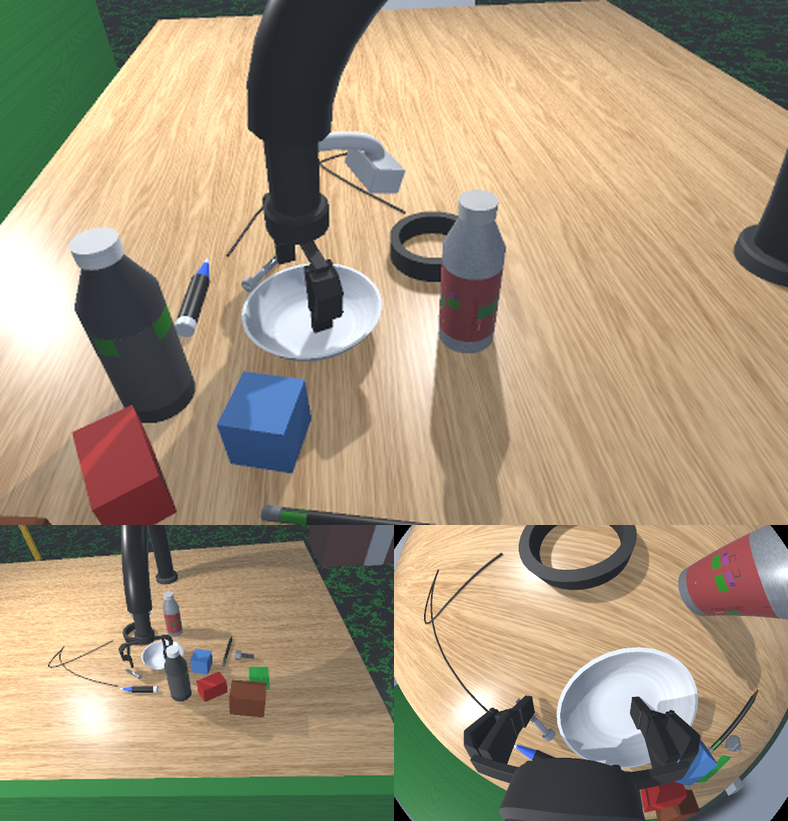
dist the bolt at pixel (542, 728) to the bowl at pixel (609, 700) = 79 mm
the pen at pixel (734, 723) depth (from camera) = 133 mm
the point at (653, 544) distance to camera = 88 mm
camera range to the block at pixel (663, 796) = 147 mm
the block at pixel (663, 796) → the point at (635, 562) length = 302 mm
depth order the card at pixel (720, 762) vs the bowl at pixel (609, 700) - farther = The card
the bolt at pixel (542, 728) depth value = 143 mm
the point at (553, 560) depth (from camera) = 101 mm
